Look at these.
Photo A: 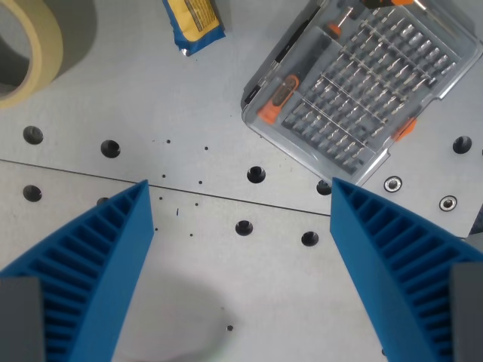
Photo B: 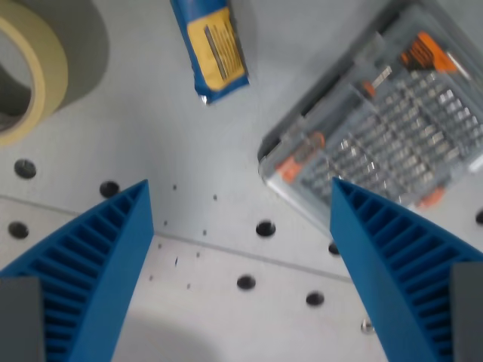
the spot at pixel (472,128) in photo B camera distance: 36 centimetres.
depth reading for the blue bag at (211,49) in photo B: 32 centimetres.
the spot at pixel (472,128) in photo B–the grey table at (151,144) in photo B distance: 25 centimetres.
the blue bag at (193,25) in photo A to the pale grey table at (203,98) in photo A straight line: 7 centimetres.
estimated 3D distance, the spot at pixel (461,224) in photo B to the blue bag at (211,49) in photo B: 27 centimetres.
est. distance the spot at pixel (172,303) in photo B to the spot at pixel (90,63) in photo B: 23 centimetres.
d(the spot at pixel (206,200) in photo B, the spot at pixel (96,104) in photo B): 12 centimetres.
